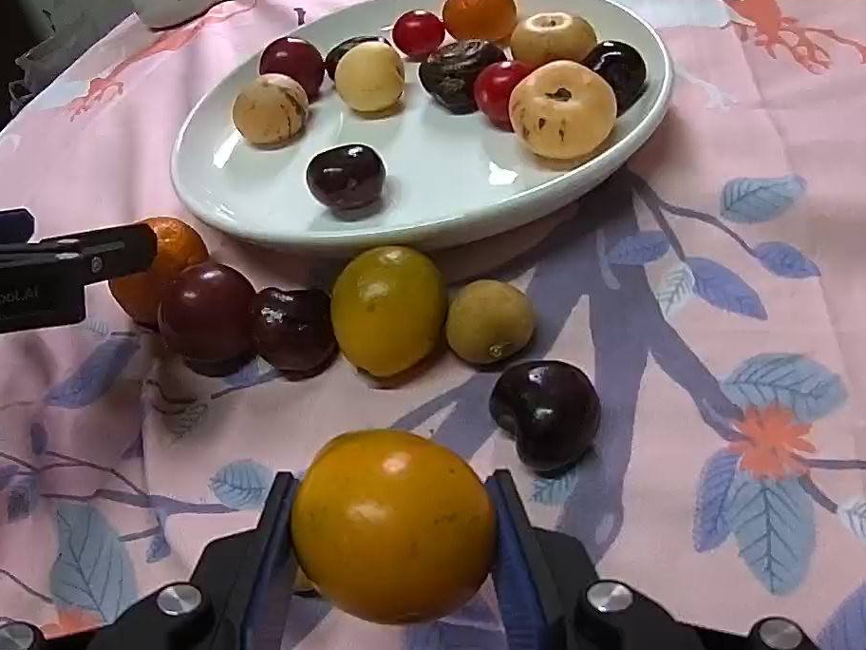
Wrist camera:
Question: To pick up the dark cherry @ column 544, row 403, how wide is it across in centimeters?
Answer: About 3 cm

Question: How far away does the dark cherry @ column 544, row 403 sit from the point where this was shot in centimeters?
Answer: About 15 cm

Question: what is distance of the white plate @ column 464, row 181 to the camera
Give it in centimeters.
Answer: About 25 cm

